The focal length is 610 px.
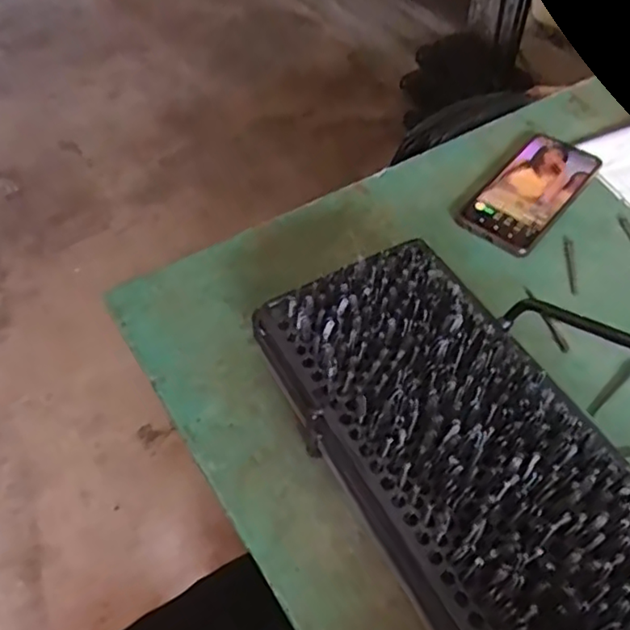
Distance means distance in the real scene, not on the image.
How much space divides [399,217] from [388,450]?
0.919 feet

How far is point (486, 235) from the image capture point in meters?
0.570

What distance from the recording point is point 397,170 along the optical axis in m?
0.623

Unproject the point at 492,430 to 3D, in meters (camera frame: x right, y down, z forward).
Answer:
(0.103, 0.067, 0.355)

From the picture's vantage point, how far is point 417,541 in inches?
13.29

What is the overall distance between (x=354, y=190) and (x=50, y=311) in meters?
0.848

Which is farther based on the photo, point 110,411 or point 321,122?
point 321,122

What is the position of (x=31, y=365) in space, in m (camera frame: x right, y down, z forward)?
(-0.562, 0.100, 1.208)

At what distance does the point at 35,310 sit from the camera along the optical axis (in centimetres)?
123.5

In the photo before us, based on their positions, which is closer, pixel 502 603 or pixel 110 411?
pixel 502 603

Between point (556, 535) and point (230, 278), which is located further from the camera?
point (230, 278)

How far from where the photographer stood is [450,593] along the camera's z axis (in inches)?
12.60

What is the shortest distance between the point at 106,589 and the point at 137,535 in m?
0.090

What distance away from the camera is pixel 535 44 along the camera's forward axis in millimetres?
1340

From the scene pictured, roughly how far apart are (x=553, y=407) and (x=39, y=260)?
1.328 metres

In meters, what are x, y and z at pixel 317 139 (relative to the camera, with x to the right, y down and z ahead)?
(0.008, -0.505, 1.756)

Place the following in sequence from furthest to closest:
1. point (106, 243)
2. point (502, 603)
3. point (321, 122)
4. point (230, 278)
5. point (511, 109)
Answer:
point (321, 122)
point (106, 243)
point (511, 109)
point (230, 278)
point (502, 603)

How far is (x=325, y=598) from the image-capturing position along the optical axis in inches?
14.79

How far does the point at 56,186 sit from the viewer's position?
1462mm

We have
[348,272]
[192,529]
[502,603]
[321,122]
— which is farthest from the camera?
[321,122]

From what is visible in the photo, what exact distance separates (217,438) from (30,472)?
804 millimetres

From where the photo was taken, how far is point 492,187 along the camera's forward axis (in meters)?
0.600

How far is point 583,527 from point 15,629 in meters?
0.914
